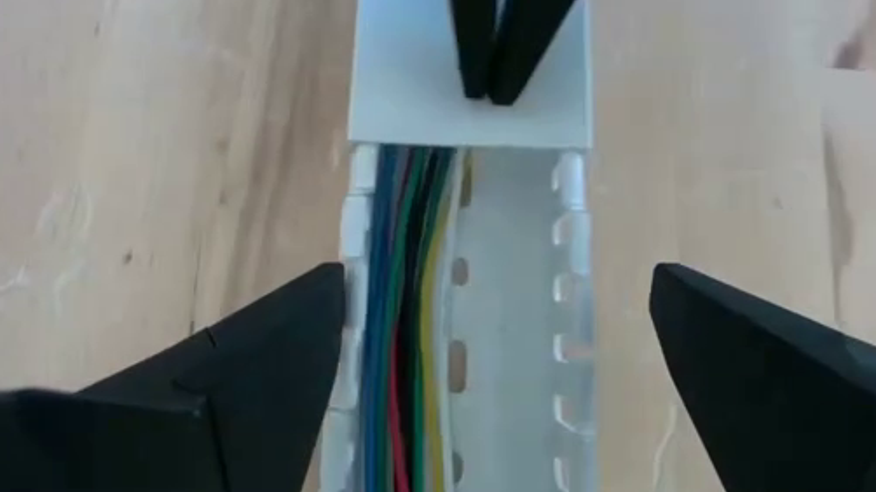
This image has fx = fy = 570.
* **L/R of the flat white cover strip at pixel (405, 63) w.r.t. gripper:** left
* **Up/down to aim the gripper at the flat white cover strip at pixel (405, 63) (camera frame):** up
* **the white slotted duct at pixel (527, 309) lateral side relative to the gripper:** right
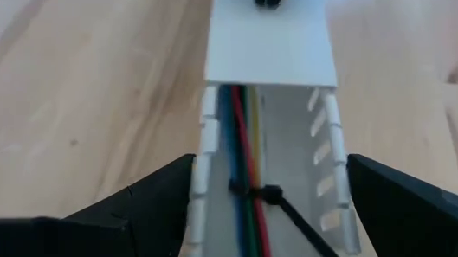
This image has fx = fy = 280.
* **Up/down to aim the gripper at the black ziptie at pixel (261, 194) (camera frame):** down
